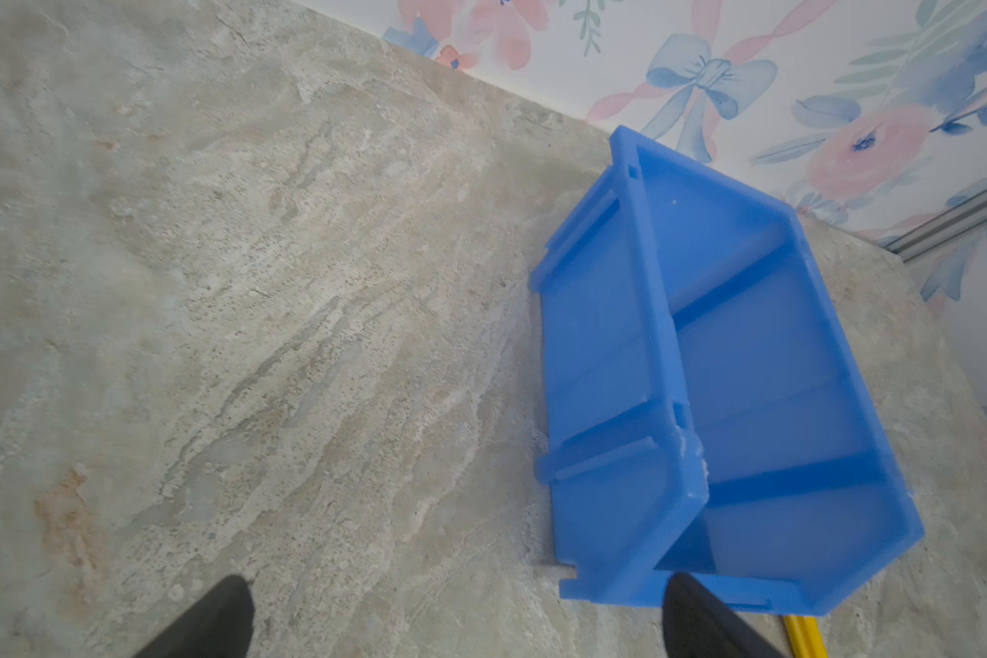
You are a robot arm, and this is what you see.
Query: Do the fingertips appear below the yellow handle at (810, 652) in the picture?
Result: No.
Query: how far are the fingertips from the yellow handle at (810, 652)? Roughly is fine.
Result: Around 332 mm to the yellow handle at (810, 652).
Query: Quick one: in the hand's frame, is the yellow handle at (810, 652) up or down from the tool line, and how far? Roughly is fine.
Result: It's 207 mm down in the gripper's frame.
